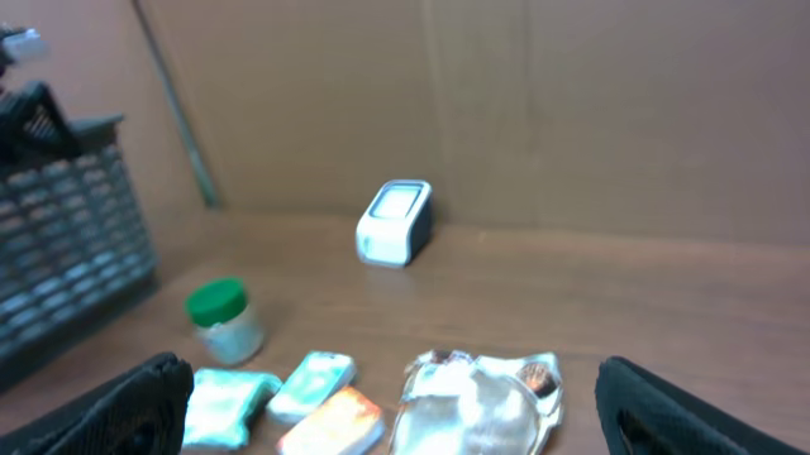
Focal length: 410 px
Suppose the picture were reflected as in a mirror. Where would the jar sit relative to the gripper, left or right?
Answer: Right
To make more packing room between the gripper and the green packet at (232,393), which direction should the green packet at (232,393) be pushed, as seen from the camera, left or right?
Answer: Left
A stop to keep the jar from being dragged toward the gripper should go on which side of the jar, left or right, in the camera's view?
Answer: Right
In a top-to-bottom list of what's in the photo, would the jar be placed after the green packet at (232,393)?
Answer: No
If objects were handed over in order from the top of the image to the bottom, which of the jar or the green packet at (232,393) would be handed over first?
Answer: The jar
